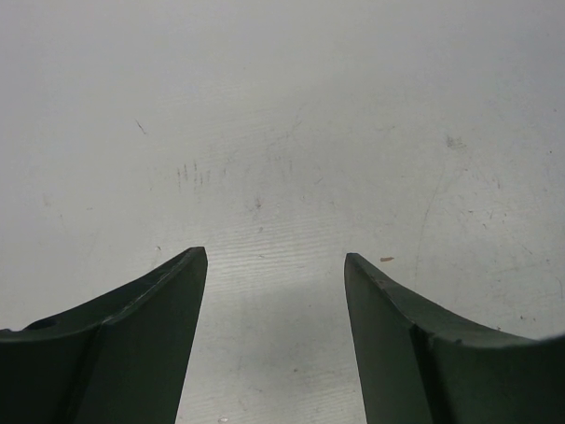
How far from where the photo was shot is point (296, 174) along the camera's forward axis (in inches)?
13.34

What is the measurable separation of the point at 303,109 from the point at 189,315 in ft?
0.870

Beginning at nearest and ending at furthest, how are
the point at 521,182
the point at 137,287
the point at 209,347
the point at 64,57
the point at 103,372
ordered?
the point at 103,372 → the point at 137,287 → the point at 209,347 → the point at 521,182 → the point at 64,57

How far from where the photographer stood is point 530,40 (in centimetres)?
36.6

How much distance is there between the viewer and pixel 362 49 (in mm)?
363

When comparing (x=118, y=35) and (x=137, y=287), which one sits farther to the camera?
(x=118, y=35)

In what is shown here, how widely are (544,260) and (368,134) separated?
196 millimetres

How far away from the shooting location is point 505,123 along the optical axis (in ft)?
1.144

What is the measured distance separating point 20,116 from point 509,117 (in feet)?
1.540

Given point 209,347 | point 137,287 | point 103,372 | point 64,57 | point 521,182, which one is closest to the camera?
point 103,372

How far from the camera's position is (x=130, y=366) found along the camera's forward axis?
0.265ft

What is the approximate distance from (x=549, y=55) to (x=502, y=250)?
20.7cm

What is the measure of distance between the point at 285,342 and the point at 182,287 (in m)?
0.213

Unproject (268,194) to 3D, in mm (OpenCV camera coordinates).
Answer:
(-13, -16, 335)

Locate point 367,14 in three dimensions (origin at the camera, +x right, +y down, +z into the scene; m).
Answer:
(0.087, -0.200, 0.371)

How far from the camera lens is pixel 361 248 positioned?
1.070 feet

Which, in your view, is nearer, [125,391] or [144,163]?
[125,391]

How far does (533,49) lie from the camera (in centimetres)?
36.4

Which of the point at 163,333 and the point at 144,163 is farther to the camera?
the point at 144,163

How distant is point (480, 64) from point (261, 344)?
33.9cm

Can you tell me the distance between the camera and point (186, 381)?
30.5cm

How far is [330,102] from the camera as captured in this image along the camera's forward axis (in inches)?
13.87

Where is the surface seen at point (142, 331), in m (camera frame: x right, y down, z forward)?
(-0.034, 0.029, 0.087)
